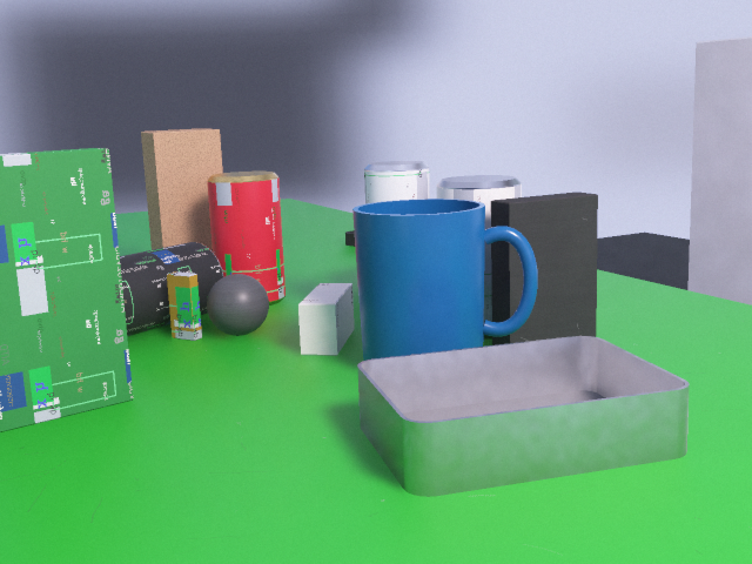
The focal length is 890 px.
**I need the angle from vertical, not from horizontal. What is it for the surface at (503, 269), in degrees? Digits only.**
0

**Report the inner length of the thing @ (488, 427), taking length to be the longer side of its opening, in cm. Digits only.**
15.0

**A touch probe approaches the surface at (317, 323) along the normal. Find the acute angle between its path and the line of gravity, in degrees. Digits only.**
90

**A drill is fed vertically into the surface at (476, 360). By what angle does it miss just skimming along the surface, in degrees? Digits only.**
0

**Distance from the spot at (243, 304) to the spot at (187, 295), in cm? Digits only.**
4.8

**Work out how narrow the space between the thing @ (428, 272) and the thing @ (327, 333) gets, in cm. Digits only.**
2.7

